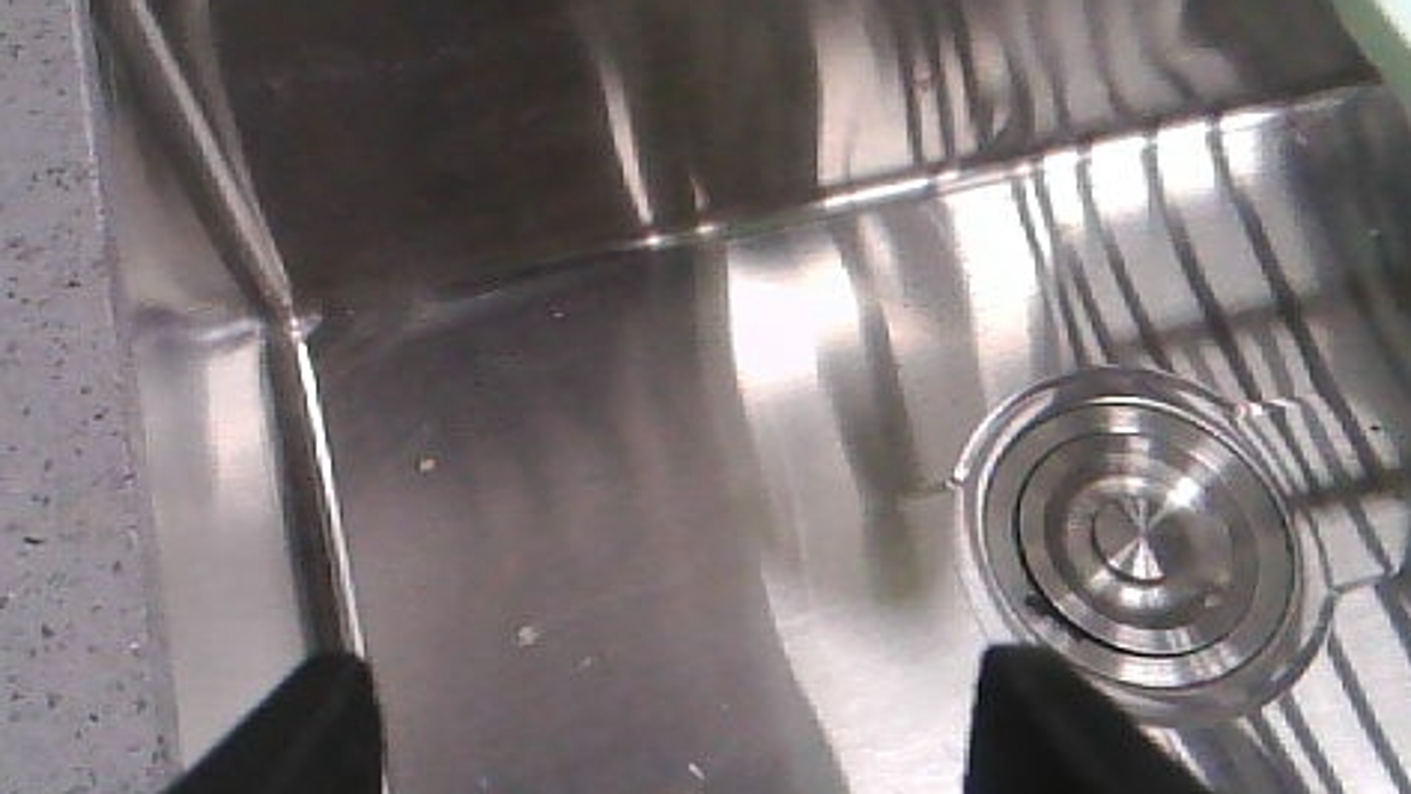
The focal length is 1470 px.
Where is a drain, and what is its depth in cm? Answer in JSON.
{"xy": [1135, 538], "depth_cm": 52.4}
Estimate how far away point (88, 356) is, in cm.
30.7
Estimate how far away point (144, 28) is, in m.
0.354
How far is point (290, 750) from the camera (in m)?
0.098
